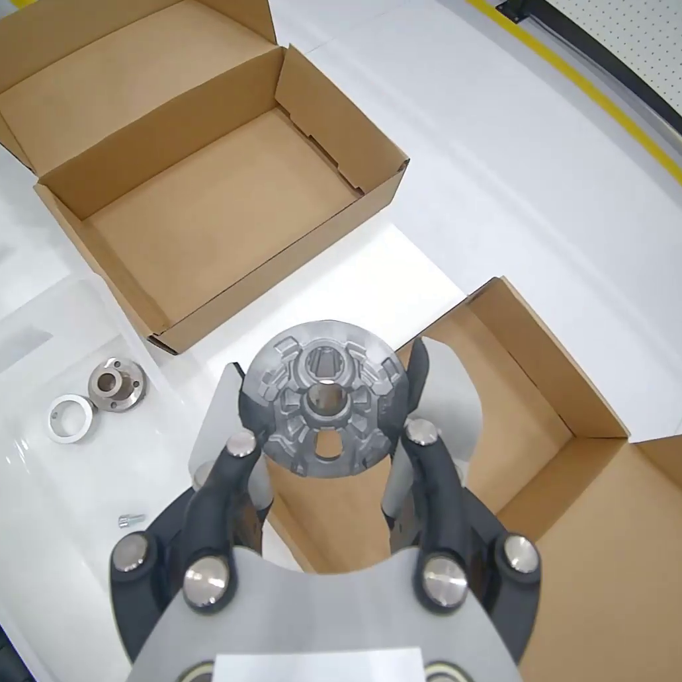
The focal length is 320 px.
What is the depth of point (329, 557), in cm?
31.3
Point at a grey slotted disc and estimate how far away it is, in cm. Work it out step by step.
Location: (323, 424)
Edges: (296, 473), (351, 325)
Span in the image = √((351 - 296)² + (473 - 325)²) = 158 px
Actual span ≈ 5.5 cm
Distance from the camera = focal length · actual span / span in the image = 320 · 5.5 / 158 = 11.1 cm
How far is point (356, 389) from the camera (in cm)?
10.9
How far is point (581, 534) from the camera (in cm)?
26.9
